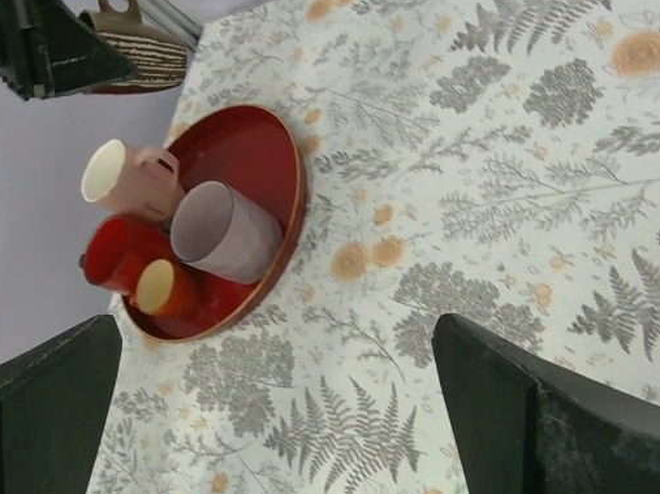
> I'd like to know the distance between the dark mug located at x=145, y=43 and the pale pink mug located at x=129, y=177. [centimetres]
Approx. 21.4 cm.
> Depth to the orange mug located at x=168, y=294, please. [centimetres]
Approx. 60.4 cm.
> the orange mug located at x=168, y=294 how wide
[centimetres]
Approx. 7.0 cm.
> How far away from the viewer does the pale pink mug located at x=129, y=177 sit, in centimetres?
Approx. 65.0 cm.
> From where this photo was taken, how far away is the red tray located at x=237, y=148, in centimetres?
Approx. 70.5 cm.
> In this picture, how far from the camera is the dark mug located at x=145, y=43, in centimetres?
Approx. 46.3 cm.
